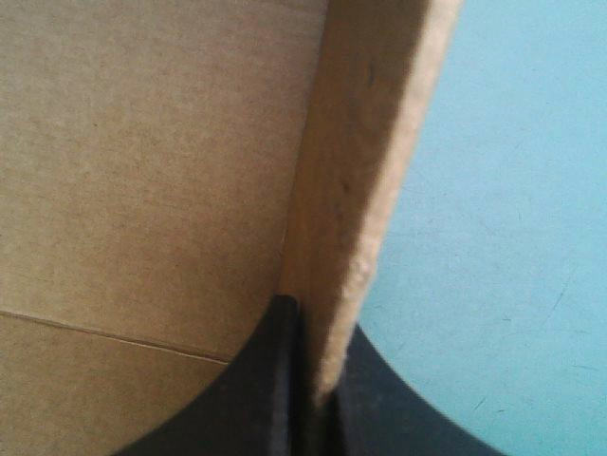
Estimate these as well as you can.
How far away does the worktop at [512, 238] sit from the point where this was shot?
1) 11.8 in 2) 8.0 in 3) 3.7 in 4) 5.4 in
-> 1)
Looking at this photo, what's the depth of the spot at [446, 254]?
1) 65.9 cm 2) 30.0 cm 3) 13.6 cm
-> 2)
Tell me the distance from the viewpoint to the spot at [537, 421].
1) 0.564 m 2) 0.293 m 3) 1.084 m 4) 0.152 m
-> 2)
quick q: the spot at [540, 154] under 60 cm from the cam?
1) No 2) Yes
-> 2)
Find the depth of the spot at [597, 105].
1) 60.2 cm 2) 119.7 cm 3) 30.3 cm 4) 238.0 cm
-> 3)
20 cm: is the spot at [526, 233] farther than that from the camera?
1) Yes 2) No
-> 1)
